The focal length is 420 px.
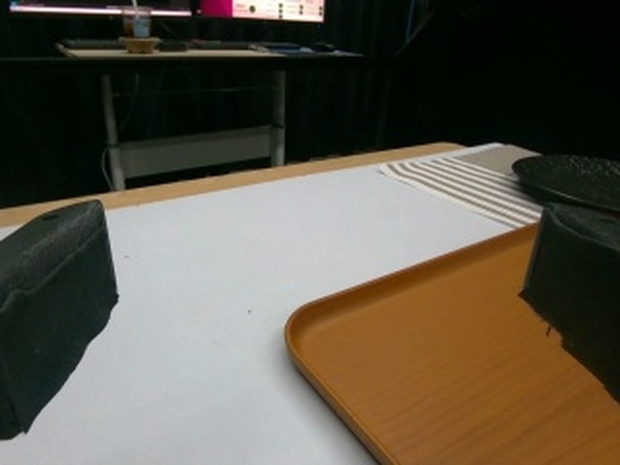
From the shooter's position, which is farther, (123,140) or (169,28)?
(123,140)

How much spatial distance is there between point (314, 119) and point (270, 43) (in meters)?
0.540

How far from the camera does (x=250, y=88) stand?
194.4 cm

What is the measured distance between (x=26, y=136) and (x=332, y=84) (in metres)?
1.395

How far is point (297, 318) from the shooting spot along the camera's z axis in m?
0.248

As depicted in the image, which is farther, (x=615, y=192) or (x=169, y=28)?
(x=169, y=28)

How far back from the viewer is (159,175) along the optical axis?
1771 millimetres

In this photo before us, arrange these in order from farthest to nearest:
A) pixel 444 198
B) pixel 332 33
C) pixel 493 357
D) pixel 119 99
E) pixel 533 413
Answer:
1. pixel 332 33
2. pixel 119 99
3. pixel 444 198
4. pixel 493 357
5. pixel 533 413

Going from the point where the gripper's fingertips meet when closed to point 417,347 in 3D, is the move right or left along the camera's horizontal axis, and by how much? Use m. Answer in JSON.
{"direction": "right", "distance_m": 0.057}

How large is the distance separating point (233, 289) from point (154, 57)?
105.7 cm

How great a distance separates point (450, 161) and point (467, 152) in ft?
0.266

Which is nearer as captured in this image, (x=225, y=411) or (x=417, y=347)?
(x=225, y=411)

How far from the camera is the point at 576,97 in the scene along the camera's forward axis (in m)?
0.933

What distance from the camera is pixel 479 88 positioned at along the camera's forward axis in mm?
1174

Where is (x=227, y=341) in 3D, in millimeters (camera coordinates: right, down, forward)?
(-48, 64, 243)

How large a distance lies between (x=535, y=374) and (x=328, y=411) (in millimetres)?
117

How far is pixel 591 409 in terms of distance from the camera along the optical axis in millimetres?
213

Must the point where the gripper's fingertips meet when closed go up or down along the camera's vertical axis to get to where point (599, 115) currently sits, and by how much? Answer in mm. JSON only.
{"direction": "up", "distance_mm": 245}

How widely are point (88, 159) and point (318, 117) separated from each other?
43.81 inches

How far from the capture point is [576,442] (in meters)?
0.195

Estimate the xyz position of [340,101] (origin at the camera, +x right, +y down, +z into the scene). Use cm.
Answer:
(15.2, -67.8, 218.8)

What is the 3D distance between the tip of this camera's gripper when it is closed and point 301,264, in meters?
0.218

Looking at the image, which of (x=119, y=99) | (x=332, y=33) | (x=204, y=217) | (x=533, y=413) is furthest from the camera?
(x=332, y=33)

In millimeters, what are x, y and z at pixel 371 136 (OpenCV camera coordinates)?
(336, -535, 2364)

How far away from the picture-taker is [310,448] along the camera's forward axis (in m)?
0.184

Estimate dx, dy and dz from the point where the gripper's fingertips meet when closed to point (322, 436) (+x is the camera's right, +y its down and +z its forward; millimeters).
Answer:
(1, 90, 78)

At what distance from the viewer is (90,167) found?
176.2 cm
